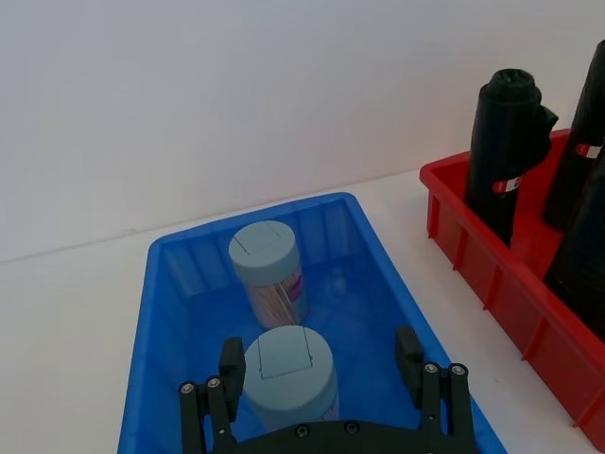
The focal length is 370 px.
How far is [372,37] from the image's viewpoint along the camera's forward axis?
13.96 inches

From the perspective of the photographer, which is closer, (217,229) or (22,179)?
(217,229)

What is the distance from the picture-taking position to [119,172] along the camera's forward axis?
1.240ft

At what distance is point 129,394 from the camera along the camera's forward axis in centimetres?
18.7

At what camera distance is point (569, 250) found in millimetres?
209

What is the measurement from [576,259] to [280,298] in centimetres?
18.0

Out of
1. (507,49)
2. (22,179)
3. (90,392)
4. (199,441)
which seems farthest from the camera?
(507,49)

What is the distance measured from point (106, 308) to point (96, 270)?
57mm

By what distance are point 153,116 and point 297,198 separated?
179 millimetres

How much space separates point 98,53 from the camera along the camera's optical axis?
0.312 metres

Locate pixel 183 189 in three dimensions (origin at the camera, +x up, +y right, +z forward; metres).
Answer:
(0.035, -0.131, 0.406)

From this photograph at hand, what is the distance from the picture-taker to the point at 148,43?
0.317m

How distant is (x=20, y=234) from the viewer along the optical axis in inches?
15.48

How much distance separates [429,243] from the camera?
0.361m

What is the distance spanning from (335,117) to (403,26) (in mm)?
107

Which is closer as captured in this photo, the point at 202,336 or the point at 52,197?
the point at 202,336

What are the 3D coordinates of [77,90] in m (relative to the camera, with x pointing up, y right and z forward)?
(0.116, -0.200, 0.325)

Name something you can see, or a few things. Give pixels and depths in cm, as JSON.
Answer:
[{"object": "blue box", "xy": [170, 283], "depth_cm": 28.9}]
